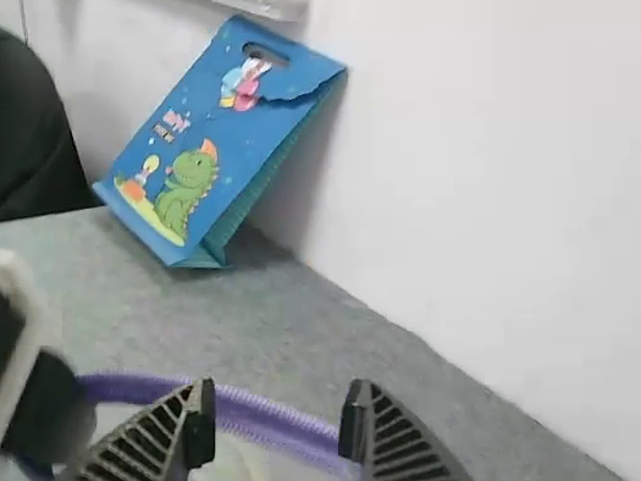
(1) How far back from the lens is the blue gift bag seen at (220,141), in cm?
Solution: The blue gift bag seen at (220,141) sits about 58.5 centimetres away.
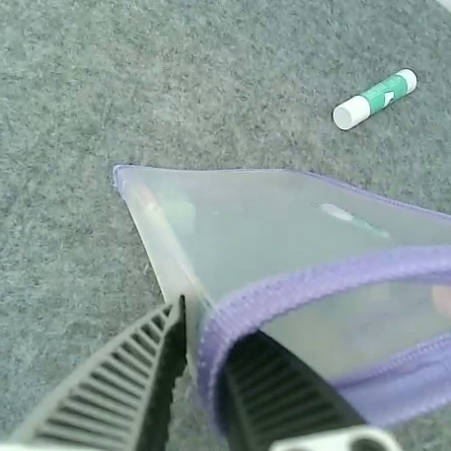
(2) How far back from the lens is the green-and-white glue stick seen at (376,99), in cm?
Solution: The green-and-white glue stick seen at (376,99) sits about 36.8 centimetres away.
